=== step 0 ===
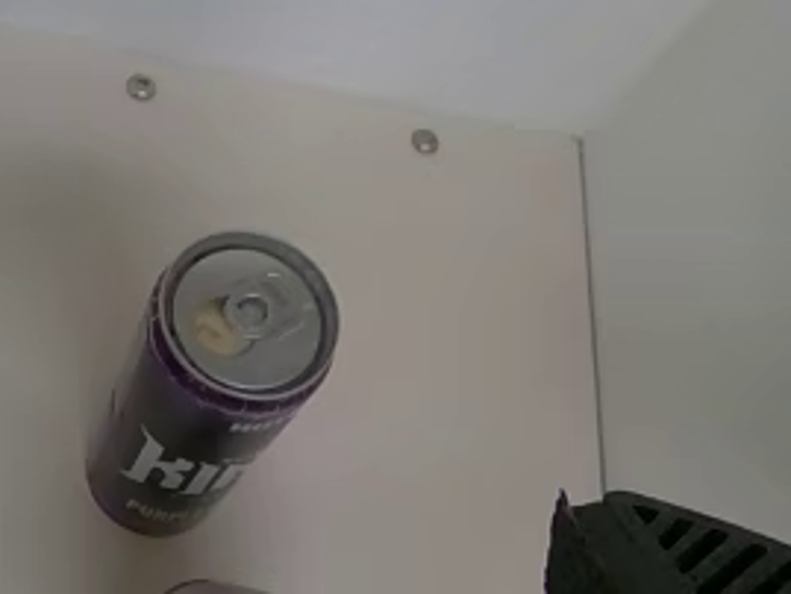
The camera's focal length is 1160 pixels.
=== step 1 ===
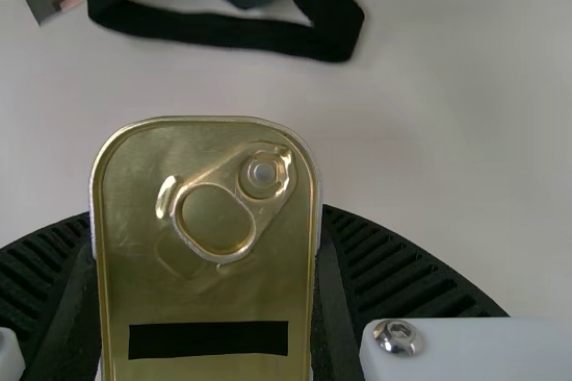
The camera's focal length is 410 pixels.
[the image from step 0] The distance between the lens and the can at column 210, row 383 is 33 cm.
